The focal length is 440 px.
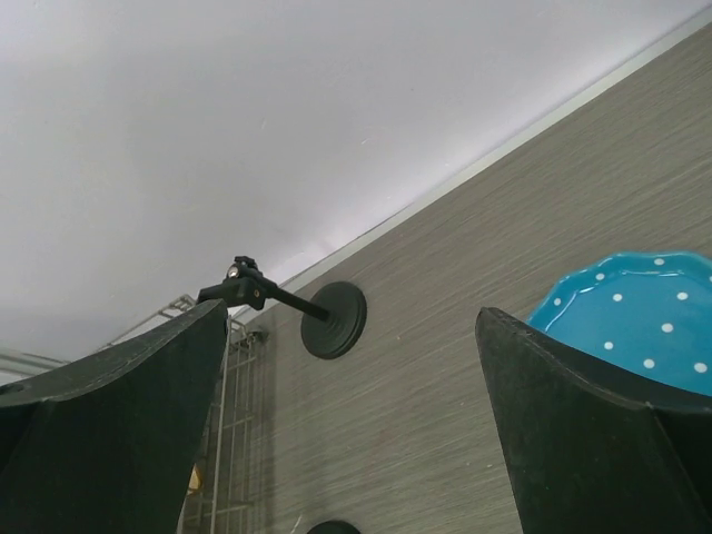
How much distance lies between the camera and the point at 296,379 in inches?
24.21

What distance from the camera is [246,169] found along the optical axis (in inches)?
21.83

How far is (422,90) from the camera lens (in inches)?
19.83

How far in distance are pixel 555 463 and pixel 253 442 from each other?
597 millimetres

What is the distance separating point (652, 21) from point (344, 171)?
38.6 cm

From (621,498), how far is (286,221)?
1.945 feet

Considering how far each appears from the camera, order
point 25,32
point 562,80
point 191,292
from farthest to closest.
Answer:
point 191,292
point 562,80
point 25,32

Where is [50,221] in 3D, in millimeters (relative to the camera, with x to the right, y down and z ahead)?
(-410, -60, 576)

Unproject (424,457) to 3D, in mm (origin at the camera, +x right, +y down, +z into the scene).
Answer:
(69, 197, 447)

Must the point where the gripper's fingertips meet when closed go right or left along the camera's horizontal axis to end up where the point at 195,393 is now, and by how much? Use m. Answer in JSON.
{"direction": "left", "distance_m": 0.044}

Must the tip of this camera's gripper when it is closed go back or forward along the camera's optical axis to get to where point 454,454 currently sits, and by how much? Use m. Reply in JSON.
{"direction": "forward", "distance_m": 0.279}

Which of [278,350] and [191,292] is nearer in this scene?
[278,350]

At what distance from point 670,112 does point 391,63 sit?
288 millimetres

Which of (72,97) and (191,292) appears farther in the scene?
(191,292)

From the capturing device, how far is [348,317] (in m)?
0.577

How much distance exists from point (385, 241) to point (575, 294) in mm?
272

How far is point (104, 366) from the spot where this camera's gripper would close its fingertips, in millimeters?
78

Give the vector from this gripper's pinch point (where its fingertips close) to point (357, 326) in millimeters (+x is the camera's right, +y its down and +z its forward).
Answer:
(3, 60, 419)

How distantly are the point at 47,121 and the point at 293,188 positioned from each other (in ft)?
0.928

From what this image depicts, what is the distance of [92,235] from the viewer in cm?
60.3

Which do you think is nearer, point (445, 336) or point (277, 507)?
point (445, 336)

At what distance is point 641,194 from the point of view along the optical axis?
1.368 ft

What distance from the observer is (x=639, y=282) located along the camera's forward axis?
0.377m

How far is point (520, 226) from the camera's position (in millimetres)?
488

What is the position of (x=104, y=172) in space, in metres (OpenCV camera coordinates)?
(-0.310, -0.114, 0.528)

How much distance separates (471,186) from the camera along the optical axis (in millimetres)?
556

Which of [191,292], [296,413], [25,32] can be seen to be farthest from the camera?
[191,292]
